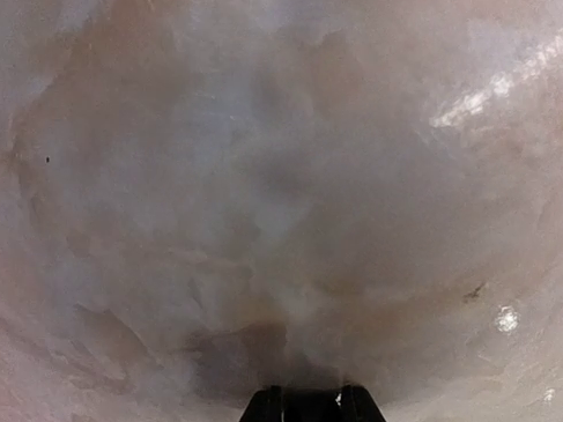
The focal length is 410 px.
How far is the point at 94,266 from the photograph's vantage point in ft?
0.260

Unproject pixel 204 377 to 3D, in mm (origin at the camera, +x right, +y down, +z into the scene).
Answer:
(-19, 41, 94)

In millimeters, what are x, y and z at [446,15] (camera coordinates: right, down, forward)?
(23, -27, 49)

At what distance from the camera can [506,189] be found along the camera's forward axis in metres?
0.061

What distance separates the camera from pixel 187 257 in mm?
75

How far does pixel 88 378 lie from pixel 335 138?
9.8 centimetres

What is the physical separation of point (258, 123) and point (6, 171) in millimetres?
54

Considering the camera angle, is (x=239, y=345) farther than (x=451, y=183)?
Yes

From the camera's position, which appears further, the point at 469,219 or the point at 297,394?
the point at 297,394

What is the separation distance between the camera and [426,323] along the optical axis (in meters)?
0.078

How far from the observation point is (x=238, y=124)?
0.061 metres

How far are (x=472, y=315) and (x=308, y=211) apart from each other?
0.042 metres

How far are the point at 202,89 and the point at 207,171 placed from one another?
14 millimetres

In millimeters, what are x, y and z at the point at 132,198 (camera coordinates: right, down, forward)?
(-27, -2, 70)

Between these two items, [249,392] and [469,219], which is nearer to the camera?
[469,219]

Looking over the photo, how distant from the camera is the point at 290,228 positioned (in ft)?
0.228

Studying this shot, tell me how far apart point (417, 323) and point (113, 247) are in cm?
6.3

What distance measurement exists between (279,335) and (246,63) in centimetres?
5.5

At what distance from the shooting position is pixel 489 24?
0.049 metres

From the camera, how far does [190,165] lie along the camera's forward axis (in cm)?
6.5

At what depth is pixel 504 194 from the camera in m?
0.062
